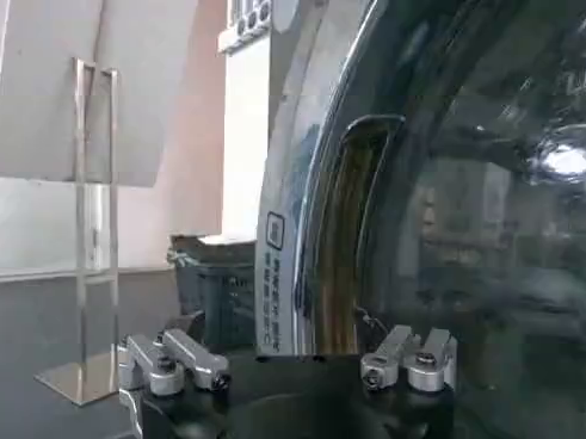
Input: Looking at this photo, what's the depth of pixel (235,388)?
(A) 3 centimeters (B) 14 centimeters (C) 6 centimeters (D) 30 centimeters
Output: B
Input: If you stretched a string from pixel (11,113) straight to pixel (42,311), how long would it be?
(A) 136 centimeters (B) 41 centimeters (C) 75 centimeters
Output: A
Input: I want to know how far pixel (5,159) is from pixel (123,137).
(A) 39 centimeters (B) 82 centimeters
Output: A
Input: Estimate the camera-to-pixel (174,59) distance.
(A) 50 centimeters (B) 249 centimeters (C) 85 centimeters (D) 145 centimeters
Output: D
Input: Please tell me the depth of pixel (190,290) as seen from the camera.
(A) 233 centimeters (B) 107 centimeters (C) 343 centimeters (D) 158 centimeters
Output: D
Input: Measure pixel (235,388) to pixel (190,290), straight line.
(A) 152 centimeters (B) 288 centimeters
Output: A
